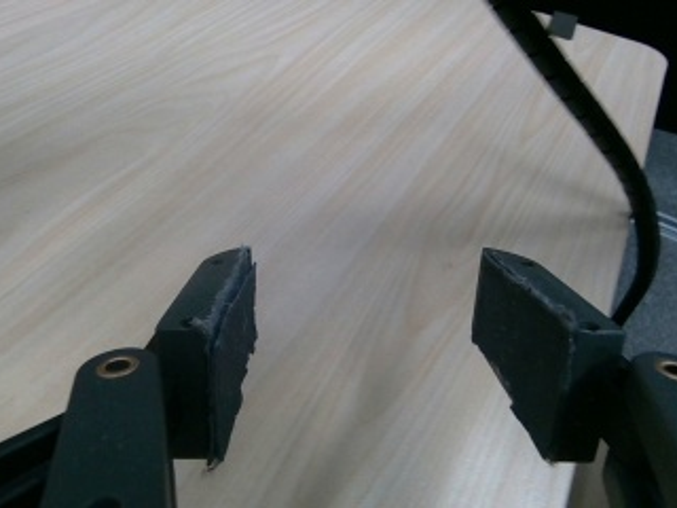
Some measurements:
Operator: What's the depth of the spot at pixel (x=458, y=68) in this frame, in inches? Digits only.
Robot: 12.6
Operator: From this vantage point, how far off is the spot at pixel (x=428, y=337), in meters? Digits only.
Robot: 0.180
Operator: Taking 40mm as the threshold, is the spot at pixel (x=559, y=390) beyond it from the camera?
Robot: yes
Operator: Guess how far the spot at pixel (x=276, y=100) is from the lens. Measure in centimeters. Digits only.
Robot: 27.3
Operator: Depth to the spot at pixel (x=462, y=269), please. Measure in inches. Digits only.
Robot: 8.0
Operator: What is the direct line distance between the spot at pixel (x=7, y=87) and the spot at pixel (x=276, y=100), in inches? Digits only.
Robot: 6.1
